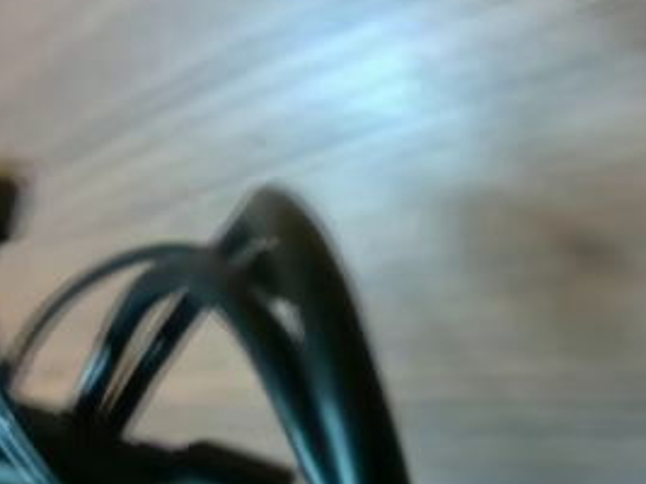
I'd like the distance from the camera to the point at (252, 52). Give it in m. 0.341 m
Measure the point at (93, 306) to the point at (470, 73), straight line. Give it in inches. 10.6 in
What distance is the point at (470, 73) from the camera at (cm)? 27.7 cm
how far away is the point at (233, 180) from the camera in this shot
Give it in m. 0.363 m
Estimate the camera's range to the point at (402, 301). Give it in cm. 31.7 cm
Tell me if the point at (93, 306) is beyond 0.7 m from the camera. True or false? false
